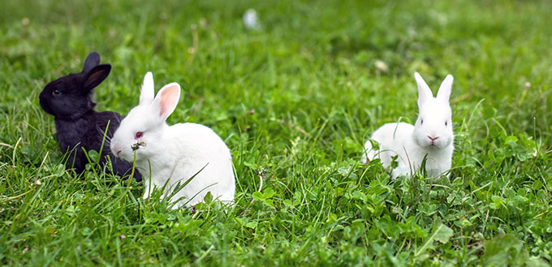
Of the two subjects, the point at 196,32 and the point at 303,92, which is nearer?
the point at 303,92

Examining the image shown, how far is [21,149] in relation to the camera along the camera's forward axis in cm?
321

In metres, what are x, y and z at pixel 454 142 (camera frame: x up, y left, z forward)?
(-0.06, -1.27, 3.51)

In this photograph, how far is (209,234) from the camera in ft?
8.46

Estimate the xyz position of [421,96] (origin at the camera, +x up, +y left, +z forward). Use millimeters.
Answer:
(231, -901, 3037)

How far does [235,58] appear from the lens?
497 centimetres

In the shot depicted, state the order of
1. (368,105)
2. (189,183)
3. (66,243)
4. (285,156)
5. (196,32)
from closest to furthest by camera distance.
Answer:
(66,243), (189,183), (285,156), (368,105), (196,32)

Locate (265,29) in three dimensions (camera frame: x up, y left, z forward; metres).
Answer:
(1.27, 0.13, 5.99)

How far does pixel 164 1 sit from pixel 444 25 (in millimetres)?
3562

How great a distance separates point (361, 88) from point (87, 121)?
96.1 inches

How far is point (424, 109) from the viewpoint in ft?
9.73

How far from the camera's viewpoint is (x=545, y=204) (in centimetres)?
288

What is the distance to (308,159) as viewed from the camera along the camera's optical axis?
10.8 feet

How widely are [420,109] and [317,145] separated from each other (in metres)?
0.94

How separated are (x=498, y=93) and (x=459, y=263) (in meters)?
2.54

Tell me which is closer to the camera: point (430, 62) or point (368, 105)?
point (368, 105)

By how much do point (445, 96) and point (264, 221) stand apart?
1339 mm

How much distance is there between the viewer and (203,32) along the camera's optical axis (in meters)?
5.55

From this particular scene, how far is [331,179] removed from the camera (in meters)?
3.08

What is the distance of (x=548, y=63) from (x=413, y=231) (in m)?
3.68

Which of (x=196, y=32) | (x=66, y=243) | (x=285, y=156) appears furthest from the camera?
(x=196, y=32)

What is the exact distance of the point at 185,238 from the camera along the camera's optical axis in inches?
101

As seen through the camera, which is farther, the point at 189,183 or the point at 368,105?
the point at 368,105
